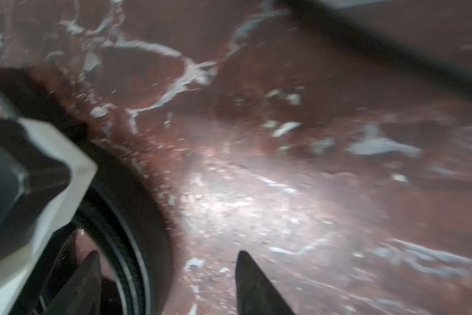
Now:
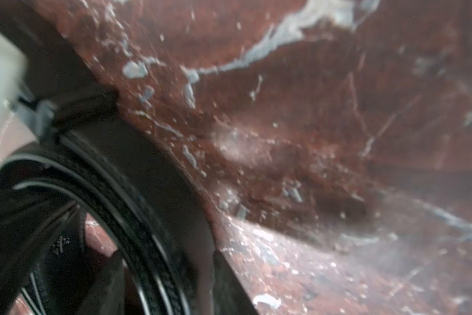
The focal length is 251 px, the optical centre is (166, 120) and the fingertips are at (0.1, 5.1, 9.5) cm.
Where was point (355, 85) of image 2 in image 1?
[213, 114]
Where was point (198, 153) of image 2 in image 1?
[141, 163]
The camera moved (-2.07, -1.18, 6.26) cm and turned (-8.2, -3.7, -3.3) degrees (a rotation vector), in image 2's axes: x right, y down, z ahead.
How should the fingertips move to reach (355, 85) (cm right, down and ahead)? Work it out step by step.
Same point in image 1: (213, 114)
Lens distortion: small
Corrected for the turn = (213, 114) rotated by (8.2, 3.7, 3.3) degrees = (232, 81)
Parallax in x = 232 - 355 = -123 px
Pixels from centre = 232 - 166 = 66 px
Depth = (focal length * move right - pixels from centre * move ahead) / parallax = (251 * (-2.07) - 66 * 6.26) / (-123) = (-519.57 - 413.16) / (-123) = -932.73 / (-123) = 7.6 cm
Right of the camera = (x - centre x) * depth / focal length = (355 - 166) * 7.6 / 251 = 5.7 cm
Down from the camera = (y - centre y) * depth / focal length = (85 - 120) * 7.6 / 251 = -1.1 cm
From the fingertips = (right, down, depth) - fingertips = (5.7, -1.1, 7.6) - (0.1, 5.1, 9.5) = (5.6, -6.2, -1.9) cm
Between the fingers? no
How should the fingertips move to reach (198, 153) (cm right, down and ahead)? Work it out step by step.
Same point in image 1: (141, 163)
Lens distortion: small
Corrected for the turn = (141, 163) rotated by (8.2, 3.7, 3.3) degrees = (156, 126)
Parallax in x = 156 - 198 = -42 px
Pixels from centre = 156 - 166 = -10 px
Depth = (focal length * move right - pixels from centre * move ahead) / parallax = (251 * (-2.07) - (-10) * 6.26) / (-42) = (-519.57 - (-62.6)) / (-42) = -456.97 / (-42) = 10.9 cm
Right of the camera = (x - centre x) * depth / focal length = (198 - 166) * 10.9 / 251 = 1.4 cm
Down from the camera = (y - centre y) * depth / focal length = (153 - 120) * 10.9 / 251 = 1.4 cm
From the fingertips = (right, down, depth) - fingertips = (1.4, 1.4, 10.9) - (0.1, 5.1, 9.5) = (1.3, -3.7, 1.4) cm
Between the fingers? no
